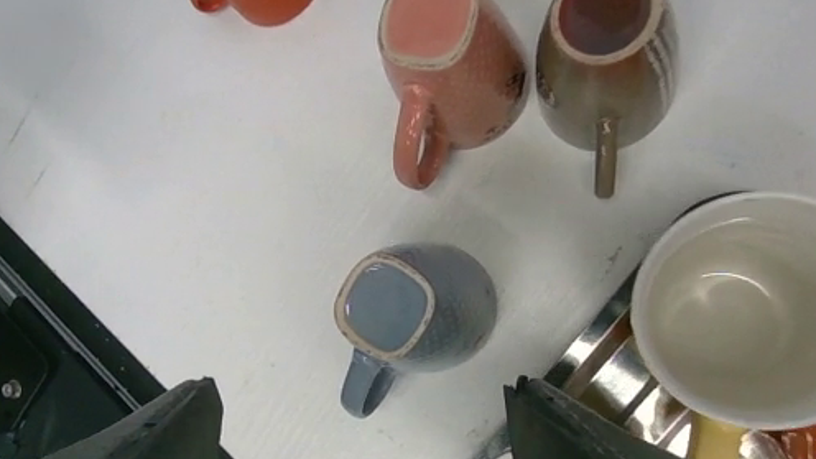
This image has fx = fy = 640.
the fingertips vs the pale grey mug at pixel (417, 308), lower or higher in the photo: Lower
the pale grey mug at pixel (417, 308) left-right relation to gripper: Right
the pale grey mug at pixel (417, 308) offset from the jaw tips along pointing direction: 3.7 in
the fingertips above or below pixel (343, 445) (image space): Above
